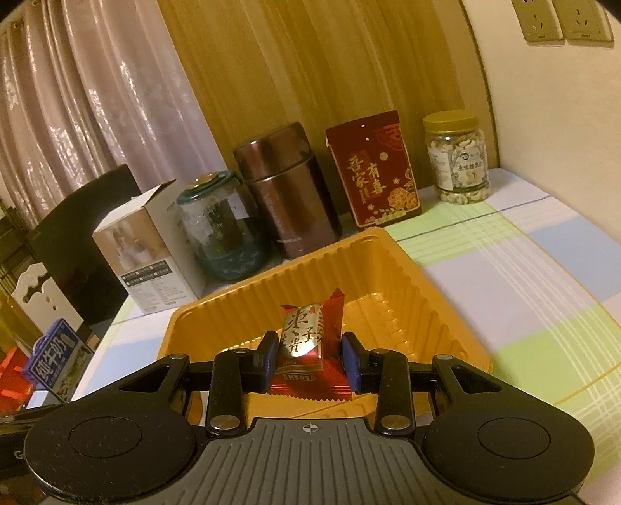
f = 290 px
I'd like the distance from the camera to the point at [491, 62].
(a) 34.2 centimeters
(b) 14.7 centimeters
(c) 9.7 centimeters
(d) 22.4 centimeters
a
In the actual world, the point at [460, 218] is how far from the red candy packet at [311, 346]?
(a) 36.6 centimeters
(b) 96.1 centimeters
(c) 59.3 centimeters
(d) 155.8 centimeters
a
If you measured straight from the point at [476, 296] to the point at [363, 318] with a ruler, what would you get?
(a) 4.7 centimeters
(b) 12.5 centimeters
(c) 7.7 centimeters
(d) 2.9 centimeters
b
Estimate the real-world distance between the point at [131, 279] and the point at [491, 62].
(a) 168.7 centimeters
(b) 253.1 centimeters
(c) 75.0 centimeters
(d) 112.5 centimeters
c
Please report the distance between the lens and the red candy packet at [311, 346].
(a) 2.9 centimeters
(b) 26.2 centimeters
(c) 12.6 centimeters
(d) 6.1 centimeters
c
Roughly how far is the point at [507, 258] from the point at [371, 201] in the actual scene?
(a) 11.9 centimeters
(b) 6.7 centimeters
(c) 21.3 centimeters
(d) 38.1 centimeters
c
